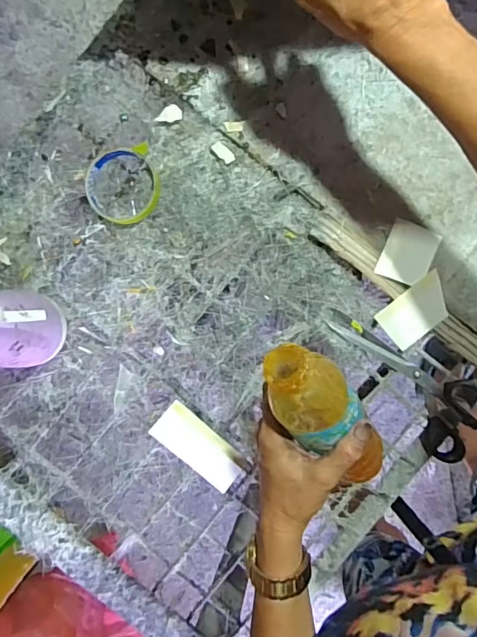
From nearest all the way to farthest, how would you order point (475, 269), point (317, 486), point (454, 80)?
point (454, 80) < point (317, 486) < point (475, 269)

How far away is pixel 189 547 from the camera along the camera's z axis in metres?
0.595

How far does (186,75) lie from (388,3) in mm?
278

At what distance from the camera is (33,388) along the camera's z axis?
0.593m

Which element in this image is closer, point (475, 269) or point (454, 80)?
point (454, 80)

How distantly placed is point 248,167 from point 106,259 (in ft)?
0.648

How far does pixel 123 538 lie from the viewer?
589 mm

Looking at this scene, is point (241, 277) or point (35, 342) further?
point (241, 277)

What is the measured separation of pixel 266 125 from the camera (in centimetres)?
57.7

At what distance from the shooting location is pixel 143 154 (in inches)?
22.71

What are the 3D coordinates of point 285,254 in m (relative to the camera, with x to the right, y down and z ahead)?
(0.056, -0.075, 0.595)

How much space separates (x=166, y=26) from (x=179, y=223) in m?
0.219

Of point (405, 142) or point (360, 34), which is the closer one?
point (360, 34)

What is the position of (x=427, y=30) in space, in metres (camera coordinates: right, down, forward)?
(0.134, -0.204, 0.359)

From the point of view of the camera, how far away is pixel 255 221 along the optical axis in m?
0.592

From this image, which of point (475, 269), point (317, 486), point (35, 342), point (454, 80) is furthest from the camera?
point (475, 269)

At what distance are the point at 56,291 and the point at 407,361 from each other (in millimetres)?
415

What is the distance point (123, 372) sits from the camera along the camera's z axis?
1.942ft

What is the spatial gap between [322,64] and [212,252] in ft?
0.809

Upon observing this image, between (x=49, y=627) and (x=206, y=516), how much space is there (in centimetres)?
95.8

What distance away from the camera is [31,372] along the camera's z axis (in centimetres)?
59.2

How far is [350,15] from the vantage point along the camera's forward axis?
368 millimetres

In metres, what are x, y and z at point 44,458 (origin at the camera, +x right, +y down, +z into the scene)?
(-0.228, 0.165, 0.596)
